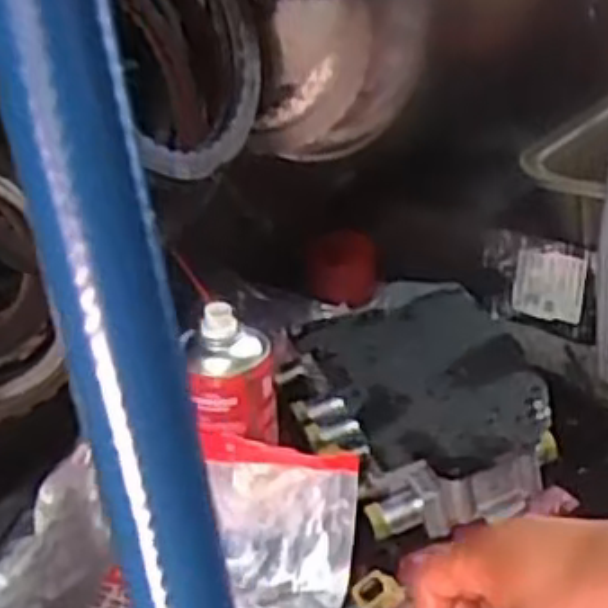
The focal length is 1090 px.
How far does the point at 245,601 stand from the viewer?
73.2 cm

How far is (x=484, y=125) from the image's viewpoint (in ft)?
3.610

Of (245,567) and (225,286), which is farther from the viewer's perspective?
(225,286)

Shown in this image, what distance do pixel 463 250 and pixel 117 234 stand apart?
91.6 cm

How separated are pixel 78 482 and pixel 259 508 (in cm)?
14.9

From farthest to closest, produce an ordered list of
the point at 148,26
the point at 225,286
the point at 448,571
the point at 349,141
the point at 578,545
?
the point at 225,286
the point at 349,141
the point at 148,26
the point at 448,571
the point at 578,545

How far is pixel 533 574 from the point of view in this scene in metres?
0.436

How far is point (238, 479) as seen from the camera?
734mm

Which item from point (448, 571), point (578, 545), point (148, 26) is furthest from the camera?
point (148, 26)

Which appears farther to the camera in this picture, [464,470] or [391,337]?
[391,337]

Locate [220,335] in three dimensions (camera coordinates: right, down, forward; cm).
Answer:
(-5.3, 2.1, 71.1)

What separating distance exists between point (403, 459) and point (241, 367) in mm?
134

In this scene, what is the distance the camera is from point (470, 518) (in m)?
0.727

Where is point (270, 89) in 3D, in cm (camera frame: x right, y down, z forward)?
(-2.3, -15.6, 80.7)

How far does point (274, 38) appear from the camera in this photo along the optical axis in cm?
77.9

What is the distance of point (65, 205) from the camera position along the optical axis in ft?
0.359

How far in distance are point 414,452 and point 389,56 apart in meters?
0.296

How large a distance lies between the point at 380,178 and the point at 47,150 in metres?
1.031

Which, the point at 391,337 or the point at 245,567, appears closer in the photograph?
the point at 245,567

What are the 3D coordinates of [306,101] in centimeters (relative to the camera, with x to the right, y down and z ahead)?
(0.3, -14.8, 81.3)

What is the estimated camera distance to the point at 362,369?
2.784ft

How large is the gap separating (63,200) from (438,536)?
25.91 inches

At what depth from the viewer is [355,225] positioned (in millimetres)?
1012
